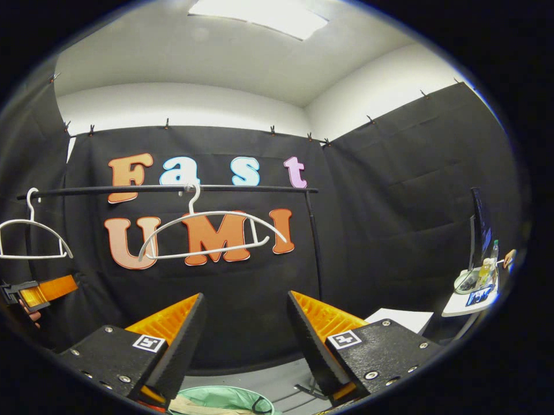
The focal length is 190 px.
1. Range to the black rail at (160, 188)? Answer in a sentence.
It's about 39 centimetres away.
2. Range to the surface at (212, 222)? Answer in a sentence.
It's about 96 centimetres away.
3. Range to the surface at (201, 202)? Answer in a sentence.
It's about 97 centimetres away.
